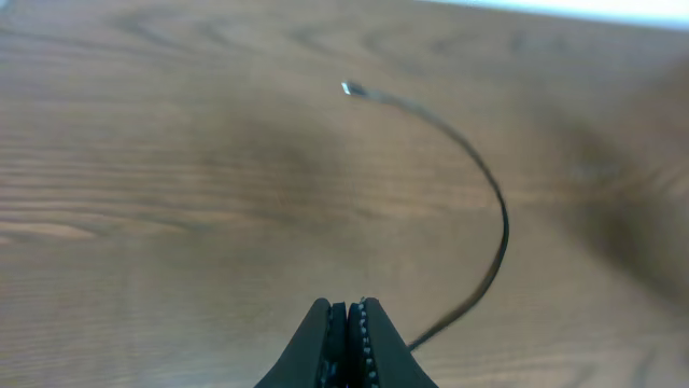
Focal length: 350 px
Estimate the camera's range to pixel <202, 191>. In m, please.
0.344 metres from the camera.

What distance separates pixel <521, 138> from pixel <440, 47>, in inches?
That's roughly 6.7 inches.

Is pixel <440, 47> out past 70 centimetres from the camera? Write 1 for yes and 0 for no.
0

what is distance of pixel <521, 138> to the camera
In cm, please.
46.9 centimetres or so.

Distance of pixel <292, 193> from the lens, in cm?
Looks like 36.4 centimetres.

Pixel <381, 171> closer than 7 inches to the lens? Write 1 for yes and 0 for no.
0

